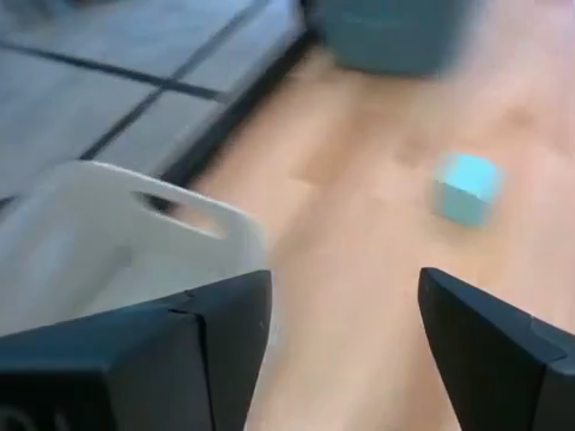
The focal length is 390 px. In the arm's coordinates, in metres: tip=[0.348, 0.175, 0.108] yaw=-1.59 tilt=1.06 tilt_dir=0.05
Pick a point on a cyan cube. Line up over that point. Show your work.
Cyan cube: at (470, 175)
Spot straight below the gripper: (360, 403)
Offset right in the picture ≈ 0.079 m
Offset up in the picture ≈ 0.118 m
Picture right, in the arm's axes = (cos(yaw), sin(yaw)) = (cos(-1.59), sin(-1.59)) = (-0.019, -1.000)
Picture up, in the arm's axes = (-sin(yaw), cos(yaw)) = (1.000, -0.019)
Move = offset right × picture right + offset up × picture up = 0.079 × (-0.019, -1.000) + 0.118 × (1.000, -0.019) = (0.116, -0.081) m
Goal = tip + move = (0.348, 0.175) + (0.116, -0.081) = (0.464, 0.094) m
Length of the move = √(0.116² + (-0.081)²) = 0.141 m
Lined up before the move (within 0.02 m)? 0.141 ≥ 0.02, so no
